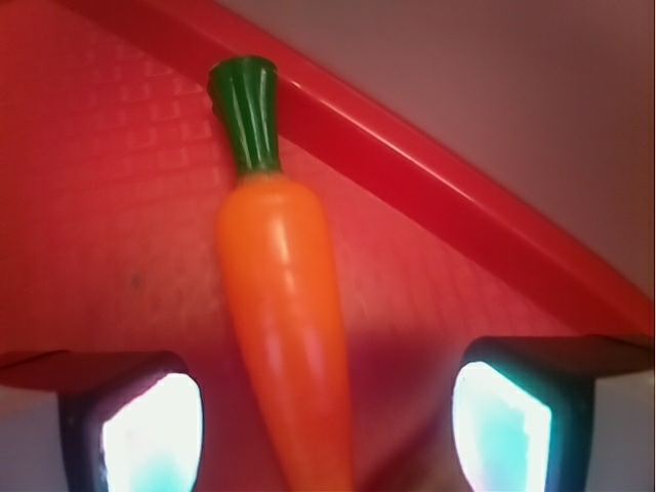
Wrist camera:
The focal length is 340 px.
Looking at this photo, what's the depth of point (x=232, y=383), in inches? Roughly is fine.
4 inches
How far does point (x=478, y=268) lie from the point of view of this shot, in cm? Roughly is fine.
12 centimeters
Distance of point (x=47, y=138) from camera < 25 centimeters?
yes
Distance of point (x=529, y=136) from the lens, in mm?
131 millimeters
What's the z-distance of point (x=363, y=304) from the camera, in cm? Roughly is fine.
11 centimeters
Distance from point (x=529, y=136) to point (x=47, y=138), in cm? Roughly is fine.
17 centimeters
